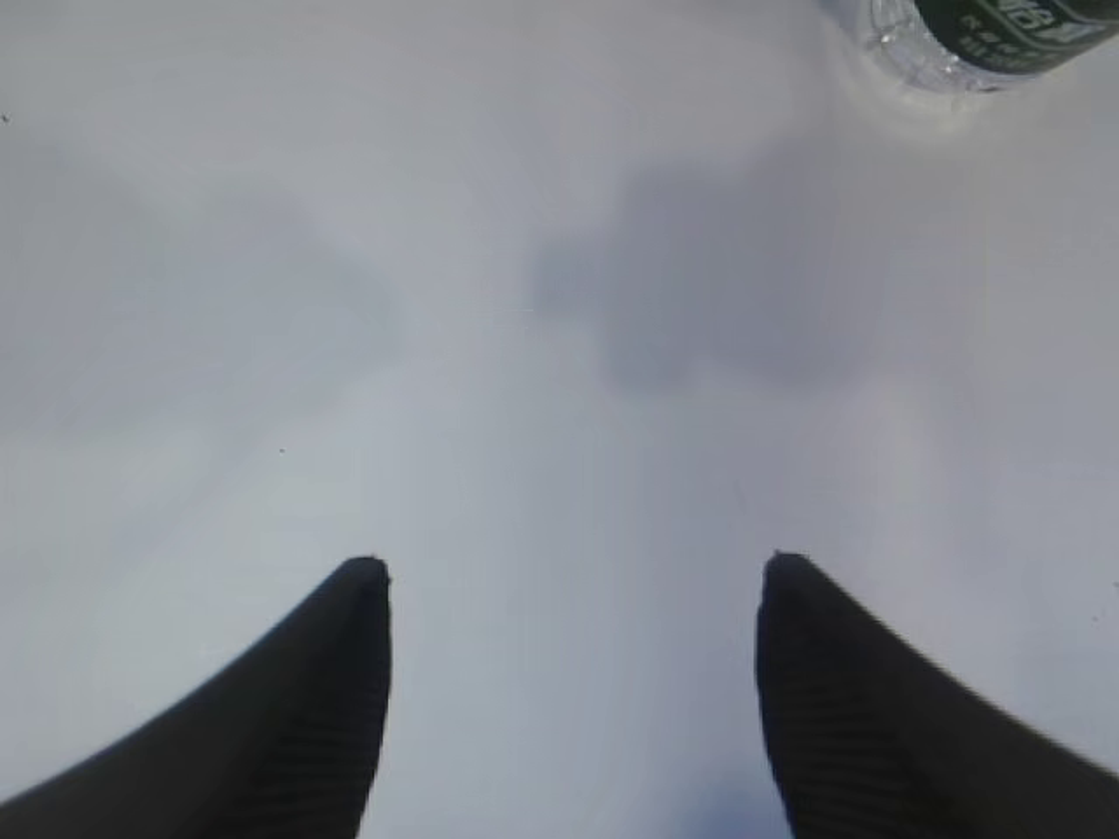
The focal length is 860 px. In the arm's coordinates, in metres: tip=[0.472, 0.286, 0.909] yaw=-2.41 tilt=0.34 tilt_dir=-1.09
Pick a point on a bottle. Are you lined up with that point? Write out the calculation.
Bottle: pixel (946, 44)
Going straight down, the gripper lands at: (531, 479)
Error right in the picture ~ 0.108 m
Error up in the picture ~ 0.118 m
Picture right, in the arm's axes = (cos(yaw), sin(yaw)) = (cos(-2.41), sin(-2.41)) = (-0.744, -0.668)
Picture up, in the arm's axes = (-sin(yaw), cos(yaw)) = (0.668, -0.744)
Move = error right * picture right + error up * picture up = 0.108 * (-0.744, -0.668) + 0.118 * (0.668, -0.744) = (-0.002, -0.160) m
Goal = tip + move = (0.472, 0.286) + (-0.002, -0.160) = (0.470, 0.126) m
Length of the move = sqrt((-0.002)**2 + (-0.160)**2) = 0.160 m
Lined up (within 0.02 m)? 0.160 >= 0.02, so no
